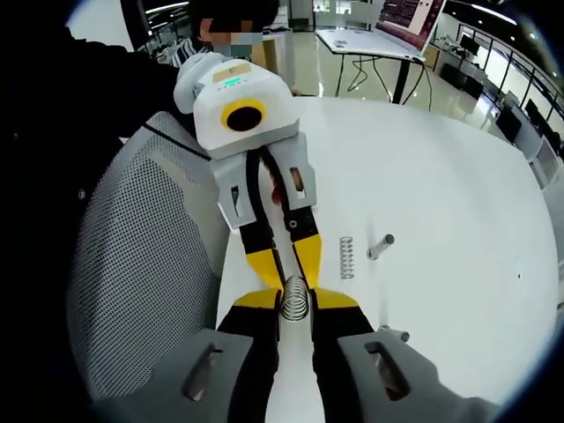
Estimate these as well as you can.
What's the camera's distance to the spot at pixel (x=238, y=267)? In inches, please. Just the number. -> 9.0
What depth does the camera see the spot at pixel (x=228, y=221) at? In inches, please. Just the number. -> 5.6
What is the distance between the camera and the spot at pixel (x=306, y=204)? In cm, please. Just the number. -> 14.2
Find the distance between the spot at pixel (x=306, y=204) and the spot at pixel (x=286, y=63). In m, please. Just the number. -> 2.211
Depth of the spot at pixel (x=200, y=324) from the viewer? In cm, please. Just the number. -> 20.3
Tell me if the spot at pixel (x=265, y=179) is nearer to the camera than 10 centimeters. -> no
